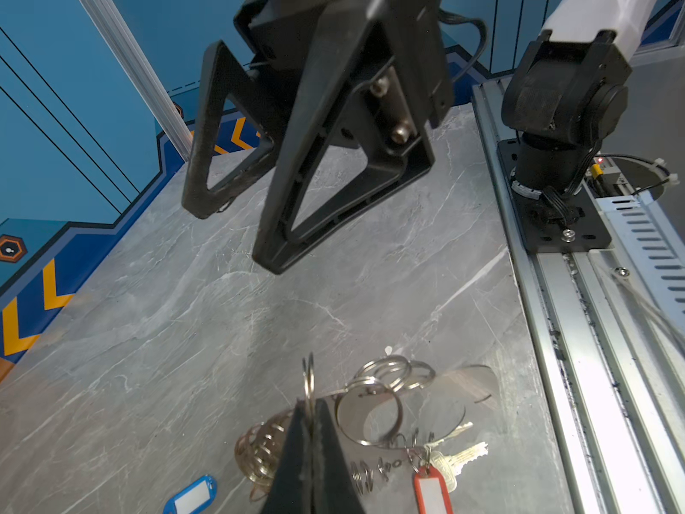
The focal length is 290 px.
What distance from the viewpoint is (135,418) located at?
0.307m

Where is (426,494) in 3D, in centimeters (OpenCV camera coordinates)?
(5.8, 15.8, 21.6)

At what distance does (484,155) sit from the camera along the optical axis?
452mm

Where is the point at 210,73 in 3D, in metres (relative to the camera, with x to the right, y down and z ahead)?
(-0.064, -0.083, 0.130)

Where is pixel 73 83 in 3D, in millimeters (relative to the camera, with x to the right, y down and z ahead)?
(-554, -333, 526)

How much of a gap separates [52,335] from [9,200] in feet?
0.759

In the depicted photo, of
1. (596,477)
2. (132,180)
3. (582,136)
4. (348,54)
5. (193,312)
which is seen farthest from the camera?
(132,180)

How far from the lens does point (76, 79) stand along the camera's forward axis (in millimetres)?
532

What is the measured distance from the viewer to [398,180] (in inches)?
4.80

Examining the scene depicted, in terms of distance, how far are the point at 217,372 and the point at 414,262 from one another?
26.1 centimetres

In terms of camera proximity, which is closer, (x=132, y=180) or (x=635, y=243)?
(x=635, y=243)

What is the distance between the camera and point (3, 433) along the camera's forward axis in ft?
1.090

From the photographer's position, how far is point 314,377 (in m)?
0.294

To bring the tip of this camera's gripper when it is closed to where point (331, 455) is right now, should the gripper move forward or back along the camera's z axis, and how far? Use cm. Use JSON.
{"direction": "back", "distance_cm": 2.4}

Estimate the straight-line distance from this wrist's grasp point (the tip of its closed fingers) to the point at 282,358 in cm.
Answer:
23.4

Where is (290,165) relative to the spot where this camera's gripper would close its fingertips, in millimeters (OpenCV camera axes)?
(-6, -77, -2)

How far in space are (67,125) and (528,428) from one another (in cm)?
83.3

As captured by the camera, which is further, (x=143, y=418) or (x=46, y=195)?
(x=46, y=195)

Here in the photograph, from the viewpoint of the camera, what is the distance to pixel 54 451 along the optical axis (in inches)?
11.92

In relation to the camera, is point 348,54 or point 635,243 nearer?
point 348,54

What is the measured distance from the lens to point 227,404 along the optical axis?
0.295m

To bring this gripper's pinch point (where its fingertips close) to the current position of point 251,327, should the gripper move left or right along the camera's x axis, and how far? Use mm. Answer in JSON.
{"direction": "left", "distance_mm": 104}

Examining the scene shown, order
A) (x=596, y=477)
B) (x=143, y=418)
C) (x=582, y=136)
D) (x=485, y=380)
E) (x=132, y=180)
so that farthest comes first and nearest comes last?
1. (x=132, y=180)
2. (x=143, y=418)
3. (x=582, y=136)
4. (x=485, y=380)
5. (x=596, y=477)

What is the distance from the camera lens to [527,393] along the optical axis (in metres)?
0.251

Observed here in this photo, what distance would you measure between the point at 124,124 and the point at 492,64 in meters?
0.802

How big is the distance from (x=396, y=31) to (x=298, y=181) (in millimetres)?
51

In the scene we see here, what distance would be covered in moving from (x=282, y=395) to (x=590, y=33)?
0.404 meters
